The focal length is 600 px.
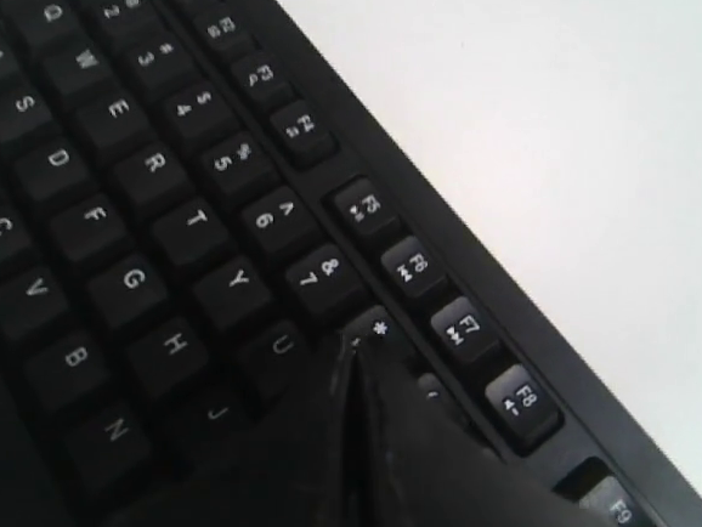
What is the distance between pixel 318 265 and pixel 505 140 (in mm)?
81

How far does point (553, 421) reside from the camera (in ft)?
0.436

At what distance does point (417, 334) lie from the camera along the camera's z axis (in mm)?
140

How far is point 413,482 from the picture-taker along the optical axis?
6.5cm

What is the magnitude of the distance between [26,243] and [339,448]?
0.101 m

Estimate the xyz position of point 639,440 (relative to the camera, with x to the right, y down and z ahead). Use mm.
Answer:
(63, 39, 134)

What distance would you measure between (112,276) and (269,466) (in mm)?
86

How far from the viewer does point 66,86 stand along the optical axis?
6.04 inches

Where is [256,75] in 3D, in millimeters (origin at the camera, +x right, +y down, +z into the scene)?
(-25, -50, 158)

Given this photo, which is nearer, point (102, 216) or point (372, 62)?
point (102, 216)

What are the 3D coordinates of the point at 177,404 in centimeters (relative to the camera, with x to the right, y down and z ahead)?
(-3.7, 3.0, 13.1)

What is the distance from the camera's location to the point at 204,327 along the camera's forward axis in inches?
5.40

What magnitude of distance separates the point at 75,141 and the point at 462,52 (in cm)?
12.1

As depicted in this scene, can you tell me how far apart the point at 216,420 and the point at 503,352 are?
0.215 feet

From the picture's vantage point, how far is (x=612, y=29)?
8.03 inches

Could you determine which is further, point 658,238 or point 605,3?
point 605,3

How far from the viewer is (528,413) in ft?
0.434

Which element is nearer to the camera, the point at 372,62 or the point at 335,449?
the point at 335,449

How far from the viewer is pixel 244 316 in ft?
0.450

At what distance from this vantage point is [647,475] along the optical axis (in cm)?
13.2

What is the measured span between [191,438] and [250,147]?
0.232 ft

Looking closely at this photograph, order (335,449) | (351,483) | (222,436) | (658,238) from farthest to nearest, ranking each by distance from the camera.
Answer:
(658,238), (222,436), (351,483), (335,449)

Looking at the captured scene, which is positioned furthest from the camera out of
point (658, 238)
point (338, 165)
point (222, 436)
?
point (658, 238)
